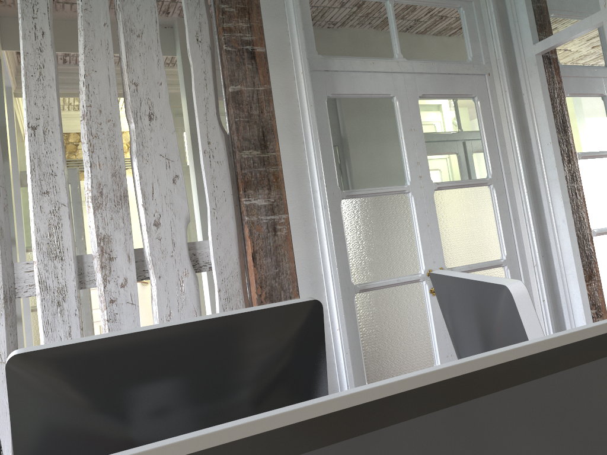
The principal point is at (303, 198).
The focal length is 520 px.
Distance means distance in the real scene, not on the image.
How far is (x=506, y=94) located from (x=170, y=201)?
5.90 ft

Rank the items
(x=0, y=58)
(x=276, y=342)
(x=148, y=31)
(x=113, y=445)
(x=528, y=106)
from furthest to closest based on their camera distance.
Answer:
(x=0, y=58), (x=528, y=106), (x=148, y=31), (x=276, y=342), (x=113, y=445)

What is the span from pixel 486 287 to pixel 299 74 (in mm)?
1598

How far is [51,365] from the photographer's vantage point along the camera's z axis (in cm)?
73

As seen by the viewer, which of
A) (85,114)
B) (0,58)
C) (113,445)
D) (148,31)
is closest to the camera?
(113,445)

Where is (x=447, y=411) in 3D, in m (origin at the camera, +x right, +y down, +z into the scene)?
(0.08, 0.12, 0.30)

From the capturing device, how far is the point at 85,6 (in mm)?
1955

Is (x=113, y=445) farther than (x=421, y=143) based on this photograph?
No

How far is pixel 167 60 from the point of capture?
14.0ft

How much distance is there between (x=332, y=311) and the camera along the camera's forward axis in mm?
2123

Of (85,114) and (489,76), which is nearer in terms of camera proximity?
(85,114)

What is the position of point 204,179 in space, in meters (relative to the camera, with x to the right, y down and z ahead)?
(-0.39, -0.07, 2.05)

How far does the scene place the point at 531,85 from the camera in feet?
8.92

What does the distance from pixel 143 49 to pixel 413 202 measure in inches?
52.8

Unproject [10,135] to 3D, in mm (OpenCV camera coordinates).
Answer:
(-2120, -454, 3796)

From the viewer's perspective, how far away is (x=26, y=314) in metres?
3.67

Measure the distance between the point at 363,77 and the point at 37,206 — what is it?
1.47m

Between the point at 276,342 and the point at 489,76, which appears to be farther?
the point at 489,76

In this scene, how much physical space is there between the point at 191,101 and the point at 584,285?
2587 millimetres

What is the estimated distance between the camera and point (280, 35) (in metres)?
2.23

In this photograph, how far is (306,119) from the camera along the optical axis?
2206mm

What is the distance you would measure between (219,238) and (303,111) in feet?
2.10

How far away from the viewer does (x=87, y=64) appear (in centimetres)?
193
